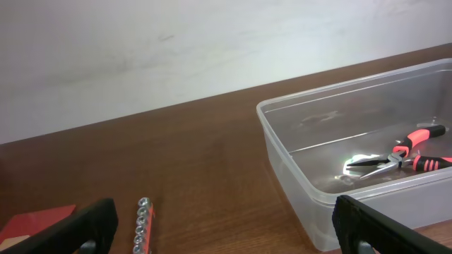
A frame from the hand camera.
Horizontally, the pliers are offset from the gripper to the right.
The forward distance from the fingertips along the approach axis to the container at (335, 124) is 10.0 inches.
To be in line with the container, the fingertips should slide 6.7 inches to the right.
The pliers are at a depth of 11.4 inches.
